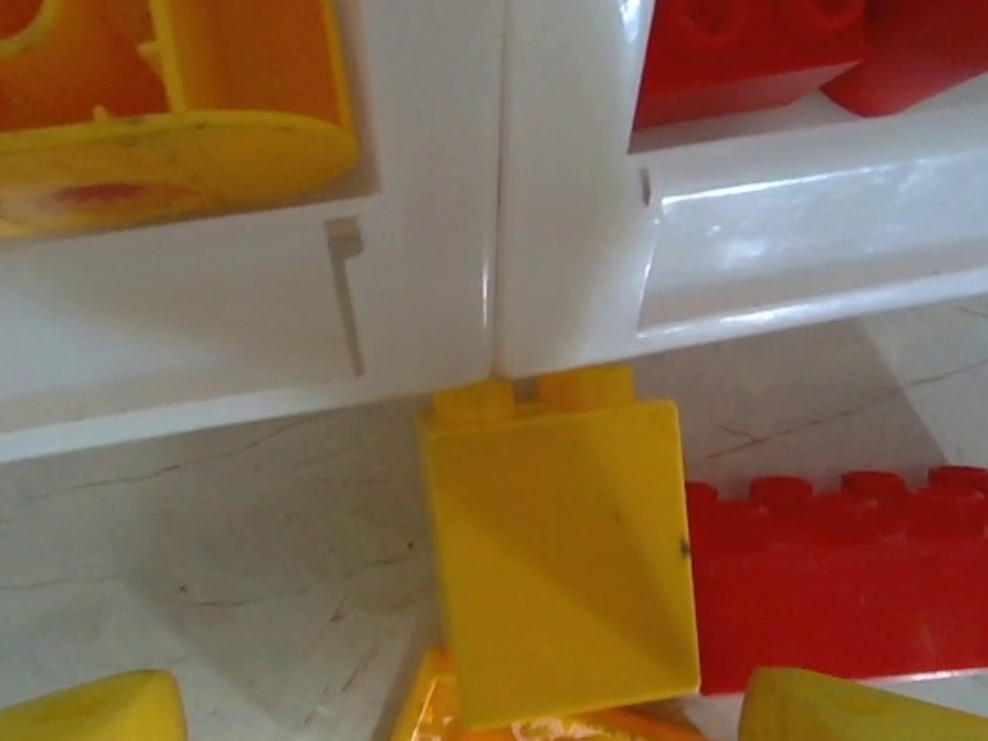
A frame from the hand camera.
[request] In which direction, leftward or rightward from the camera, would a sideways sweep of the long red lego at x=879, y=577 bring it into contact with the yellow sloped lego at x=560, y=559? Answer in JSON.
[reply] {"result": "leftward"}
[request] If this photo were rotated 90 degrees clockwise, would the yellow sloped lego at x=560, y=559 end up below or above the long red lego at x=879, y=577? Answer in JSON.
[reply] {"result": "above"}
